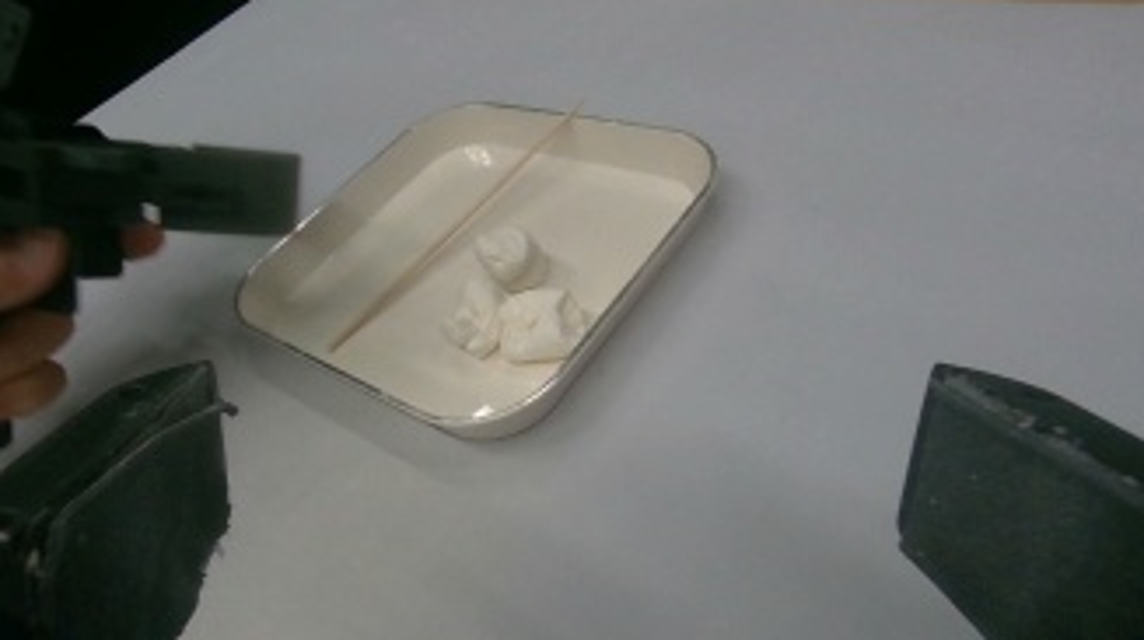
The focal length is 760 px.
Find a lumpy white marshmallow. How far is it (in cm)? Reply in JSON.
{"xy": [544, 320], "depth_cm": 24.4}
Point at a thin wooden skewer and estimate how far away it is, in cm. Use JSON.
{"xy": [390, 295], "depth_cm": 29.5}
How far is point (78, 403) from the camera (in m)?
0.311
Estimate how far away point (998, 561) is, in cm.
7.6
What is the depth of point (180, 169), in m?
0.210
